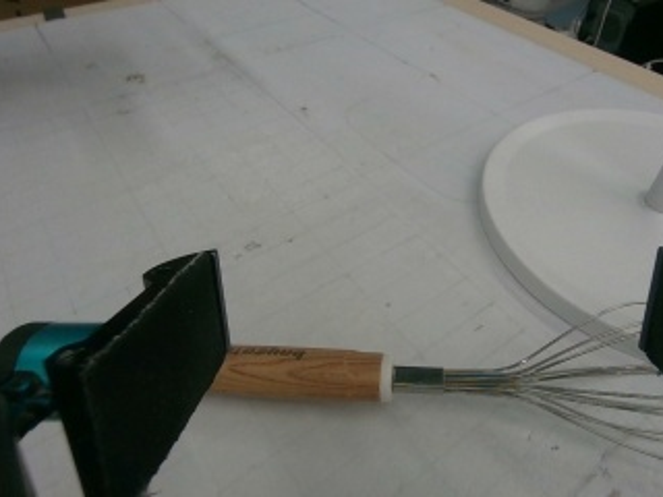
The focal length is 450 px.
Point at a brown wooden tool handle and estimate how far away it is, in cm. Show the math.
Pixel: (264, 371)
Edges: (301, 399), (303, 349)
Apparent span = sqrt((303 - 301)^2 + (399 - 349)^2) = 50 px
Actual span: about 1.9 cm
Depth = focal length * actual span / apparent span = 450 * 1.9 / 50 = 17.1 cm
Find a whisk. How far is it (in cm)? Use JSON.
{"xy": [639, 417], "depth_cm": 17.6}
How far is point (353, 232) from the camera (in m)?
0.249
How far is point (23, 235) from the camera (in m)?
0.247
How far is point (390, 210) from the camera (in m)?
0.262
